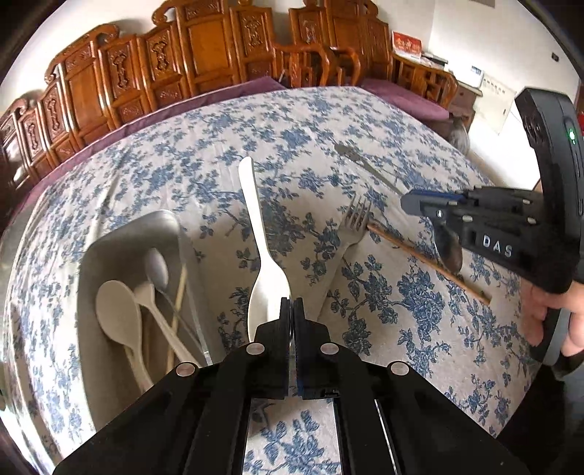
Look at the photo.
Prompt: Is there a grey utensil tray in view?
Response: Yes

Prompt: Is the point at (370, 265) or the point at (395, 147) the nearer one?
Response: The point at (370, 265)

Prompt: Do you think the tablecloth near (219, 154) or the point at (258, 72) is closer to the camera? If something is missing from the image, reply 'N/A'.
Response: The tablecloth near (219, 154)

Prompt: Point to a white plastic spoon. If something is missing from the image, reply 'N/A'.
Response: (261, 252)

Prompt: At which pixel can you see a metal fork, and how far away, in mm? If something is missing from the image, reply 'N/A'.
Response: (349, 234), 230 mm

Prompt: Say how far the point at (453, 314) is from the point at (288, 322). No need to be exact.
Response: 187 mm

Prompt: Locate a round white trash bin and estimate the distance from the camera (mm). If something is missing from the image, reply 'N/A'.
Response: N/A

